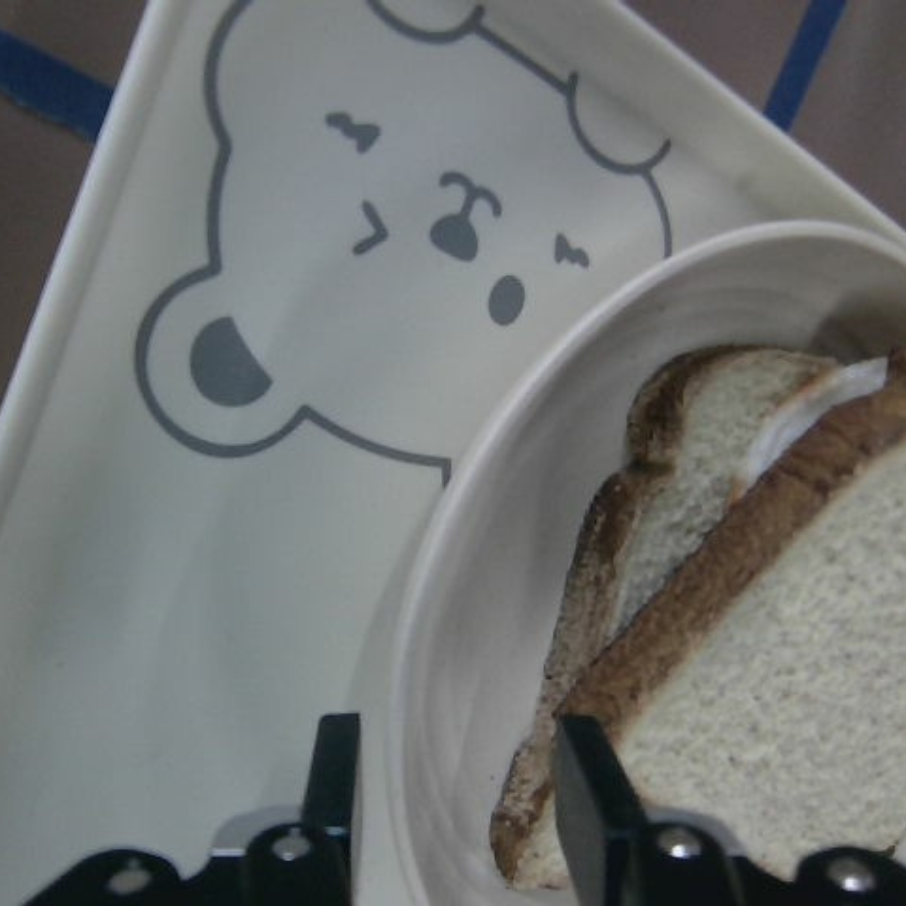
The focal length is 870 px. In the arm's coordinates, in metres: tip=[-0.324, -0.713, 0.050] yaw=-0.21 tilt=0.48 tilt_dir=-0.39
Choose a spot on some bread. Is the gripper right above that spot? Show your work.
Bread: at (697, 414)
Where the gripper would land: (375, 694)
Gap right in the picture ≈ 0.054 m
Gap up in the picture ≈ 0.062 m
Picture right, in the arm's axes = (cos(yaw), sin(yaw)) = (cos(-0.21), sin(-0.21)) = (0.978, -0.208)
Picture up, in the arm's axes = (-sin(yaw), cos(yaw)) = (0.208, 0.978)
Move = gap right × picture right + gap up × picture up = 0.054 × (0.978, -0.208) + 0.062 × (0.208, 0.978) = (0.066, 0.049) m
Target = tip + move = (-0.324, -0.713) + (0.066, 0.049) = (-0.258, -0.664) m
Distance to move = √(0.066² + 0.049²) = 0.082 m
Lined up (within 0.02 m)? 0.082 ≥ 0.02, so no
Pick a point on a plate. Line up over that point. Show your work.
Plate: at (820, 287)
Where the gripper would land: (375, 694)
Gap right in the picture ≈ 0.093 m
Gap up in the picture ≈ 0.086 m
Picture right, in the arm's axes = (cos(yaw), sin(yaw)) = (cos(-0.21), sin(-0.21)) = (0.978, -0.208)
Picture up, in the arm's axes = (-sin(yaw), cos(yaw)) = (0.208, 0.978)
Move = gap right × picture right + gap up × picture up = 0.093 × (0.978, -0.208) + 0.086 × (0.208, 0.978) = (0.109, 0.065) m
Target = tip + move = (-0.324, -0.713) + (0.109, 0.065) = (-0.215, -0.648) m
Distance to move = √(0.109² + 0.065²) = 0.127 m
Lined up to begin with (within 0.02 m)? 0.127 ≥ 0.02, so no
